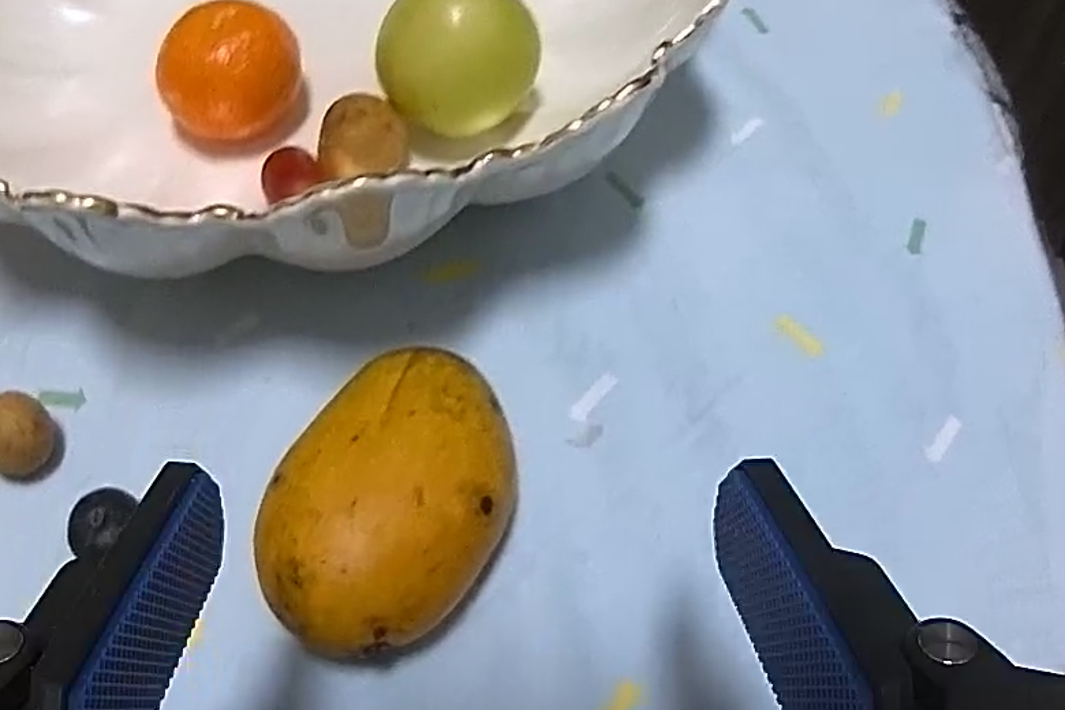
With the mango as the reference, is the green fruit near (459,53) down or up on screen?
Up
Does the mango come in narrower than 30 millimetres? True or false?
False
